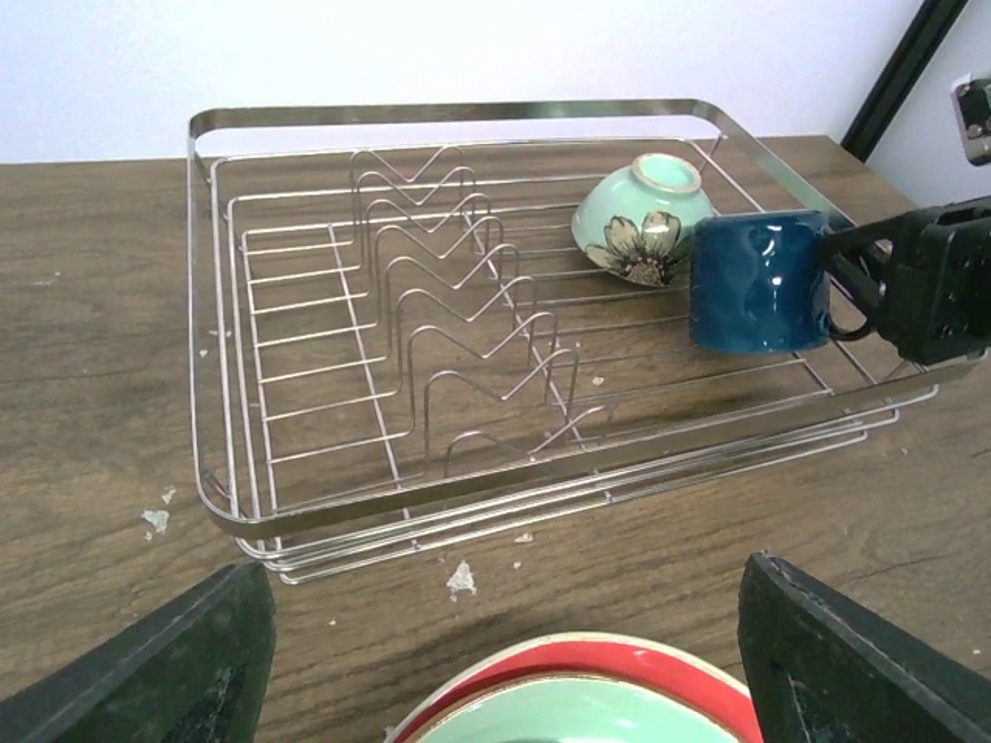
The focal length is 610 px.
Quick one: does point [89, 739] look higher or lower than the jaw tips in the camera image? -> lower
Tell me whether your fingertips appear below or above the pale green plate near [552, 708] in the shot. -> above
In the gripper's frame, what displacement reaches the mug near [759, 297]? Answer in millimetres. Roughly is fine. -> right by 158 millimetres, down by 41 millimetres, forward by 286 millimetres
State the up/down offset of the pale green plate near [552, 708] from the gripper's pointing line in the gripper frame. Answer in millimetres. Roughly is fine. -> down by 144 millimetres
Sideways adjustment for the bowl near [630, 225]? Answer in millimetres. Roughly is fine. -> right by 95 millimetres
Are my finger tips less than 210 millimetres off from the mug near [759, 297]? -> no
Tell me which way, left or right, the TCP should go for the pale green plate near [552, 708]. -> right
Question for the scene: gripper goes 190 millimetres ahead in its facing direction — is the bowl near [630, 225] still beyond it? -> yes
